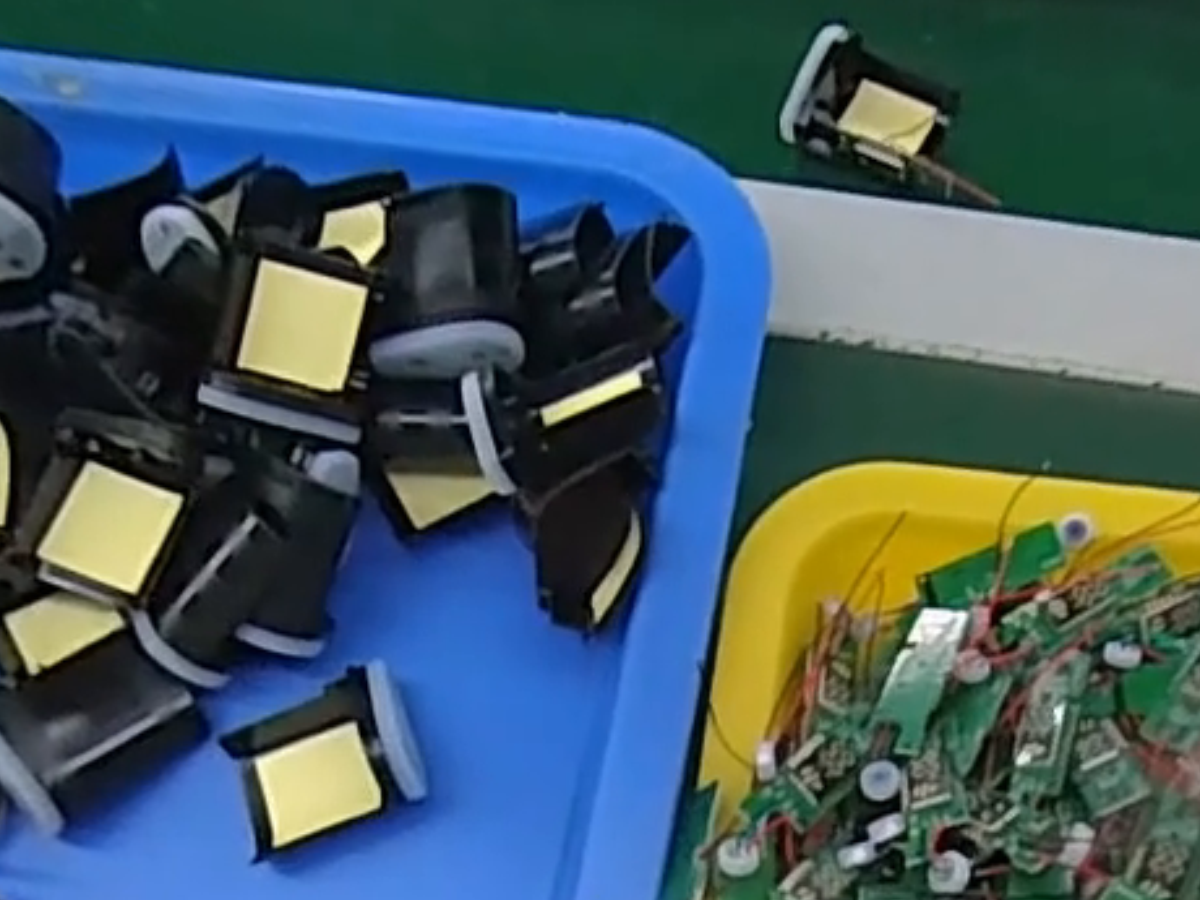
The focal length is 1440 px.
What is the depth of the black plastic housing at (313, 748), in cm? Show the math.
Opposite edges: (244, 792), (414, 727)
Real size ≈ 4.1 cm
Size in pixels = √((414 − 244)² + (792 − 727)²) = 182 px
Depth = focal length × real size ÷ size in pixels = 1440 × 4.1 ÷ 182 = 32.4 cm
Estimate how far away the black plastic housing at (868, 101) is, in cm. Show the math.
Opposite edges: (794, 74), (944, 144)
Real size ≈ 4.8 cm
Size in pixels = √((944 − 794)² + (144 − 74)²) = 166 px
Depth = focal length × real size ÷ size in pixels = 1440 × 4.8 ÷ 166 = 41.6 cm
